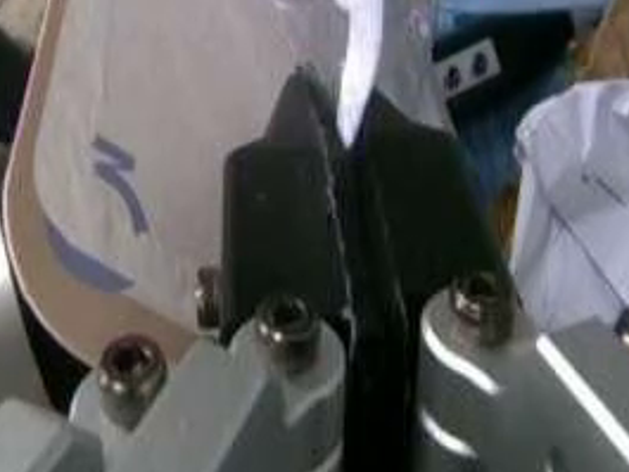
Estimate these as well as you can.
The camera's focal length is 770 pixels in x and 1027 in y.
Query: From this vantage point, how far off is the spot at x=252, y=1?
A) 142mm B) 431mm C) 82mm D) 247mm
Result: A) 142mm
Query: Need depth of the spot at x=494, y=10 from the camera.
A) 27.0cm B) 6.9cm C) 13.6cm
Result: A) 27.0cm
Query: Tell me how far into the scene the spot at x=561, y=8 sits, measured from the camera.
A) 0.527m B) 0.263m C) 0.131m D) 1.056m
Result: B) 0.263m
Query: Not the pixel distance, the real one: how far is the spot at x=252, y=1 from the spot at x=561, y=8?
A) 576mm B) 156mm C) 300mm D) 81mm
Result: B) 156mm
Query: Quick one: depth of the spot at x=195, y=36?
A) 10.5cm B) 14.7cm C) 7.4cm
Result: B) 14.7cm
